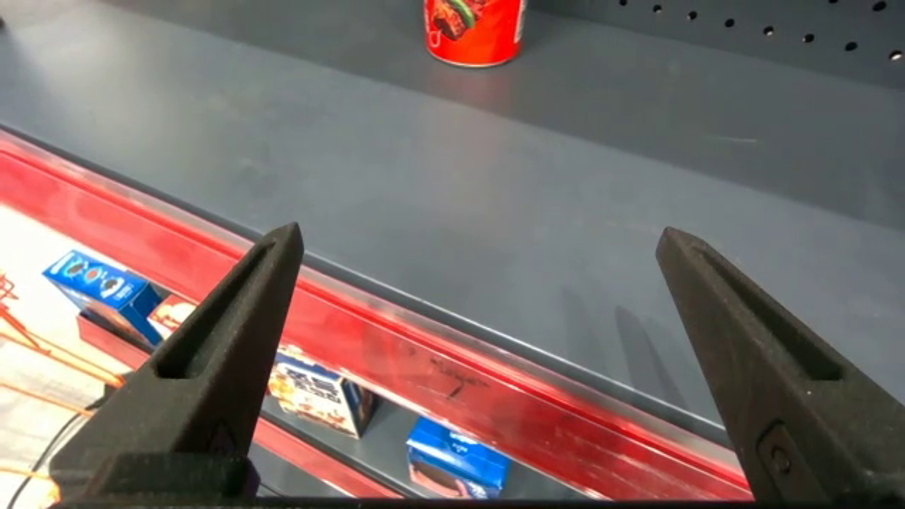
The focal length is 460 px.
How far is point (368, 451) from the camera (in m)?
0.51
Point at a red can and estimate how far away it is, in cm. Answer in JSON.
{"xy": [473, 27], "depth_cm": 28.2}
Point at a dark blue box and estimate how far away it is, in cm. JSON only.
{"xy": [457, 467], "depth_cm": 40.4}
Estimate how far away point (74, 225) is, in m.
0.24
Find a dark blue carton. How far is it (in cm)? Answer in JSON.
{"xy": [108, 291], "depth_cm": 56.6}
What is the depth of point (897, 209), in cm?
22.6
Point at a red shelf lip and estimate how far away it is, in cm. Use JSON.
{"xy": [570, 431], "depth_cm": 16.4}
